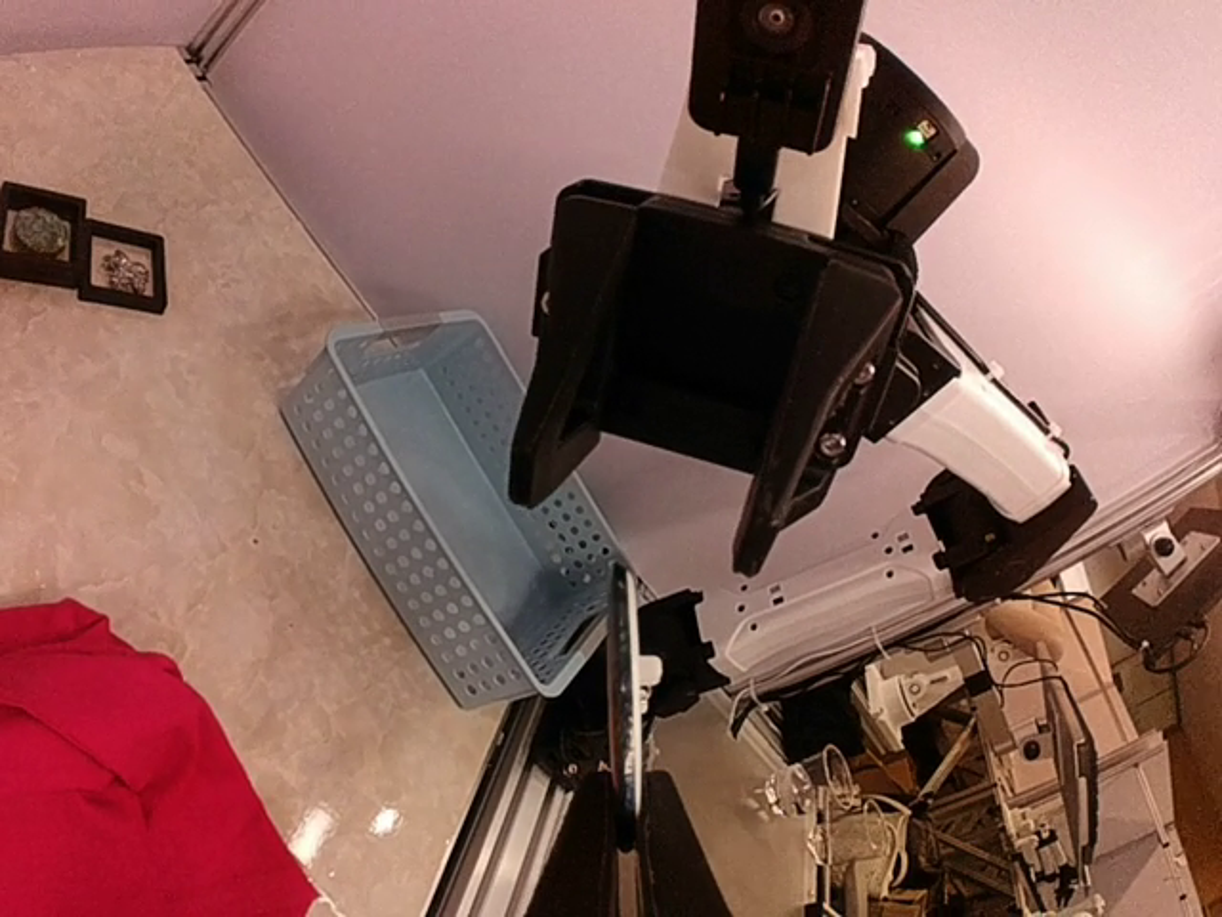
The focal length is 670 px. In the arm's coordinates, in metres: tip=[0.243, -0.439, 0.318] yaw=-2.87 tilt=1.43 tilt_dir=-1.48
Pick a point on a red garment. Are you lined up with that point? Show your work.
Red garment: at (134, 816)
Spot straight below the gripper: (134, 877)
Gap right in the picture ≈ -0.009 m
Gap up in the picture ≈ 0.026 m
Picture right, in the arm's axes = (cos(yaw), sin(yaw)) = (cos(-2.87), sin(-2.87)) = (-0.963, -0.268)
Picture up, in the arm's axes = (-sin(yaw), cos(yaw)) = (0.268, -0.963)
Move = gap right × picture right + gap up × picture up = -0.009 × (-0.963, -0.268) + 0.026 × (0.268, -0.963) = (0.016, -0.023) m
Goal = tip + move = (0.243, -0.439) + (0.016, -0.023) = (0.259, -0.462) m
Distance to move = √(0.016² + (-0.023)²) = 0.028 m
Lined up (within 0.02 m)? 0.028 ≥ 0.02, so no
